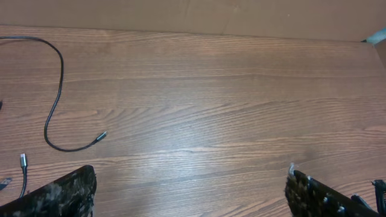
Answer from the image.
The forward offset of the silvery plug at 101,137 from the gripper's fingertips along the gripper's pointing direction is 33 centimetres.
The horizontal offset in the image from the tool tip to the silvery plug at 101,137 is 23 centimetres left.
